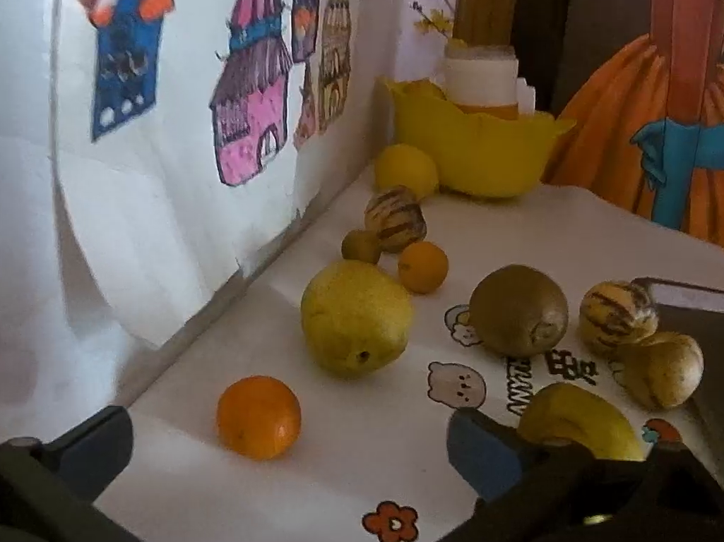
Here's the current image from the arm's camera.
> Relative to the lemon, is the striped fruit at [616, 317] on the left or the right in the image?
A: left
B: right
B
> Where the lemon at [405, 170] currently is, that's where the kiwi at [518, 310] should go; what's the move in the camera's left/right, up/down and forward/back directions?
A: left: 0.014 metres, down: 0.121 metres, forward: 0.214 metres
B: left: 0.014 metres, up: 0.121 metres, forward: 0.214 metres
B
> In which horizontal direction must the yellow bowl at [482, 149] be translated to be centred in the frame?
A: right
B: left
B
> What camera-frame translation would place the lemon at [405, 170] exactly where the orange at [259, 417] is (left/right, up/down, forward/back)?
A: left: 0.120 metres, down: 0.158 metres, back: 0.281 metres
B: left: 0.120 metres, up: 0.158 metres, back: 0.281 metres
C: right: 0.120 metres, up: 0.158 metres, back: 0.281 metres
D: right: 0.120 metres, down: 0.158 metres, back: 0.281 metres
A
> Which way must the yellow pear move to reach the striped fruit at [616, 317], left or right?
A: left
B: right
B
